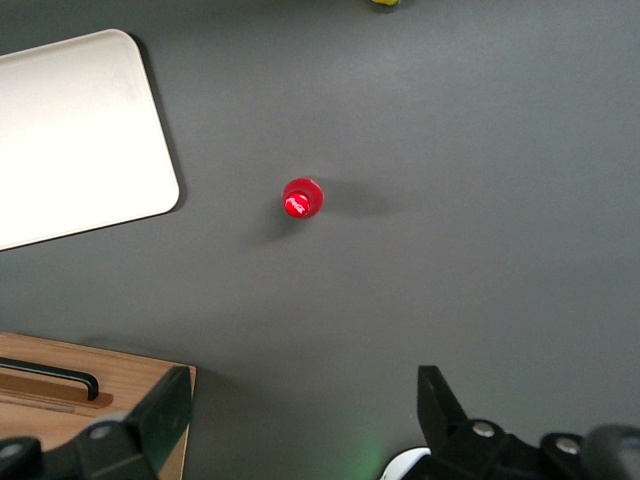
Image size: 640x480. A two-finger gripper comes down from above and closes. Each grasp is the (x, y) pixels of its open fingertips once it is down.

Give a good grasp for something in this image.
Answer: [[280, 185], [323, 216]]

